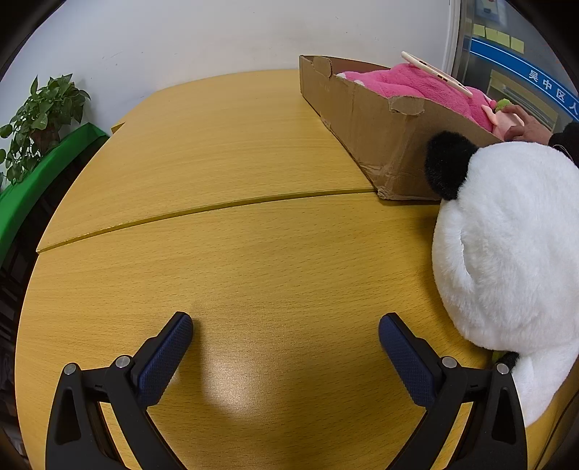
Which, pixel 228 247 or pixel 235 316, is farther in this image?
pixel 228 247

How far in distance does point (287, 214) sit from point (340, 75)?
36.0cm

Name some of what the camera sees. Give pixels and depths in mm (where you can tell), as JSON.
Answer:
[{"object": "pink plush", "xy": [405, 81], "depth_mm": 264}, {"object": "cardboard box", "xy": [366, 127], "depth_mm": 162}, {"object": "wooden table", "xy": [217, 253], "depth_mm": 142}, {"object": "potted plant", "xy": [40, 116]}, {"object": "phone", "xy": [436, 72]}, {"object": "green ledge", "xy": [40, 181]}]

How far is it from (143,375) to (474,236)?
0.157m

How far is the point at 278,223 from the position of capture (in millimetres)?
158

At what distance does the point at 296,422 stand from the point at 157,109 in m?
0.590

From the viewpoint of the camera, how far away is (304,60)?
0.266 m

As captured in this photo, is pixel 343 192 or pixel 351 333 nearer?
pixel 351 333

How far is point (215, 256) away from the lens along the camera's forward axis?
141mm

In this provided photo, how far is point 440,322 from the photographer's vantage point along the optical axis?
0.111 meters

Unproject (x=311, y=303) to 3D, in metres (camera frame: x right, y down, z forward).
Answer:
(0.014, 0.031, 0.122)

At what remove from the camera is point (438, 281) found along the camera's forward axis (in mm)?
106

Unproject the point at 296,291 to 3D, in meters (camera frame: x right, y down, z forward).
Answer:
(0.006, 0.025, 0.127)

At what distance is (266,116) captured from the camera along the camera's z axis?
0.928ft

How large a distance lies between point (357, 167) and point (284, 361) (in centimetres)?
18.4

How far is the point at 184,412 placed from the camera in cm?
8.3

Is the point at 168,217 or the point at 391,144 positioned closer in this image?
the point at 391,144

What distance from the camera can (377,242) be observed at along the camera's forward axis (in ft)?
0.485
